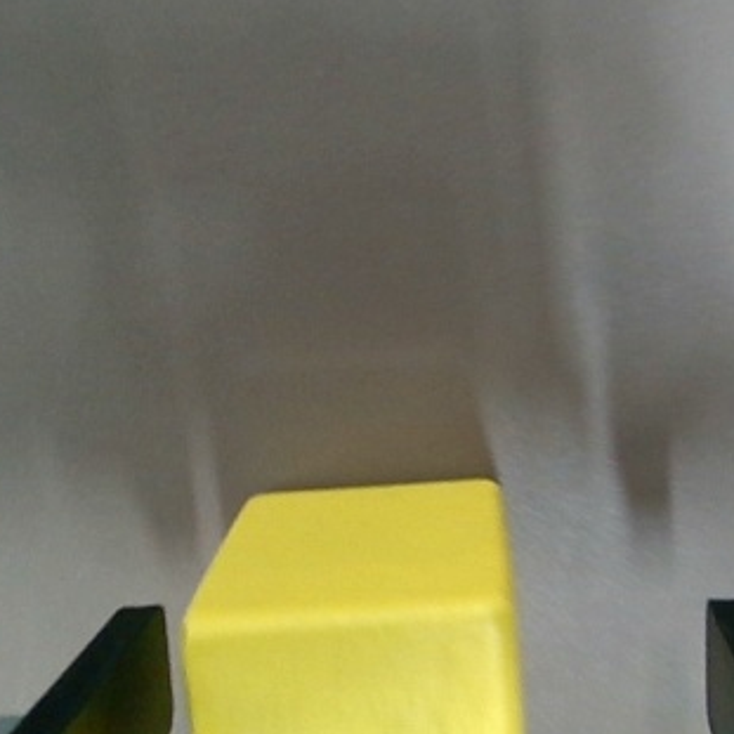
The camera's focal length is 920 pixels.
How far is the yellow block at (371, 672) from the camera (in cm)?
12.1
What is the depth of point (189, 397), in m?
0.17
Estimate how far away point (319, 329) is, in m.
0.16
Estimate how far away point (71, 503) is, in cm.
16.7
